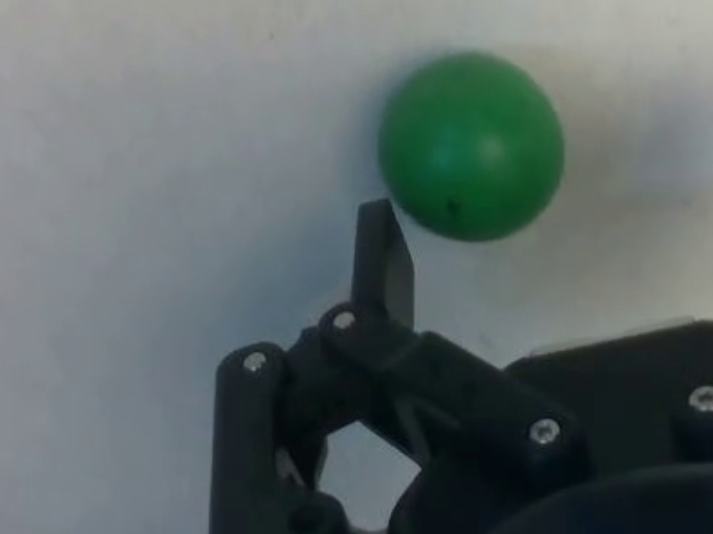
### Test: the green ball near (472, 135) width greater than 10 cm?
No.

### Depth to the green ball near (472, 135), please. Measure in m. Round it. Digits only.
0.24

